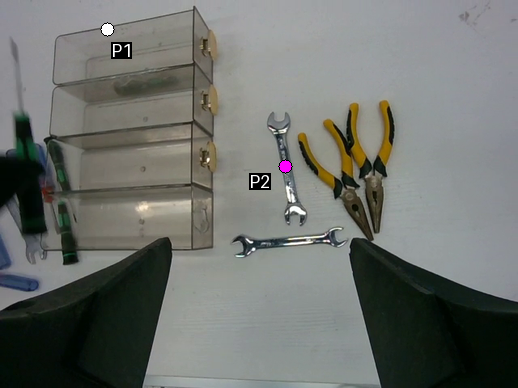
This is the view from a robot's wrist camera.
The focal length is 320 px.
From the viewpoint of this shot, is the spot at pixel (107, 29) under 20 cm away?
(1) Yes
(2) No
(2)
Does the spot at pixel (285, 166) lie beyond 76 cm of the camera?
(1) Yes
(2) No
(2)
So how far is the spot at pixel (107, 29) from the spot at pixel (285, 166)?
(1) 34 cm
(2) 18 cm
(1)
